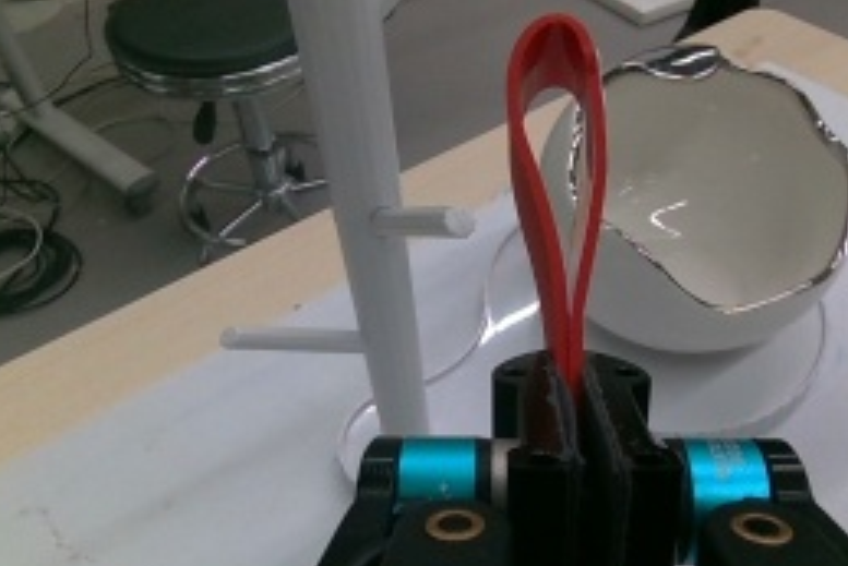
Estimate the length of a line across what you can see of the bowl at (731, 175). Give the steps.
True span: about 12.6 cm
Edges: (715, 352), (739, 68)
Span in pixels = sqrt((739 - 715)^2 + (352 - 68)^2) = 285 px
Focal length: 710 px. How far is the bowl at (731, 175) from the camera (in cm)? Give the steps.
Depth = focal length * true span / span in pixels = 710 * 12.6 / 285 = 31.4 cm
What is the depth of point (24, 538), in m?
0.284
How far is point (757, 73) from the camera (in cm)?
30.6
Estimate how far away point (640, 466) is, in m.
0.079
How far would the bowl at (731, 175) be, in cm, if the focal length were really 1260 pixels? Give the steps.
Depth = focal length * true span / span in pixels = 1260 * 12.6 / 285 = 55.7 cm
